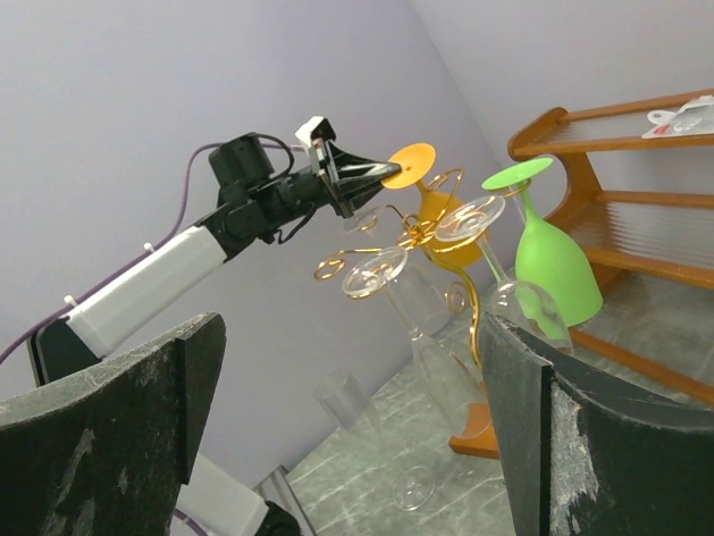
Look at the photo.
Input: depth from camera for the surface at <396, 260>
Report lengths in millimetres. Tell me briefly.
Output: The camera is separated from the surface at <396, 260> by 458 mm.
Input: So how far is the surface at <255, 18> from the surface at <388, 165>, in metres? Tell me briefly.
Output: distance from the surface at <255, 18> to the surface at <388, 165> is roughly 0.419 m
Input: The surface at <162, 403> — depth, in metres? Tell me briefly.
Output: The distance between the lens and the surface at <162, 403> is 0.116 m.
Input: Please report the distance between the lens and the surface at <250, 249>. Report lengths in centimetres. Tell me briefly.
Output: In camera coordinates, the surface at <250, 249> has a depth of 84.9 cm.
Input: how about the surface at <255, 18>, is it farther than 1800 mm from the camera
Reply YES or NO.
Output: NO
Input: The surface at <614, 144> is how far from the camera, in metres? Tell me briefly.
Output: The range from the camera to the surface at <614, 144> is 0.516 m.
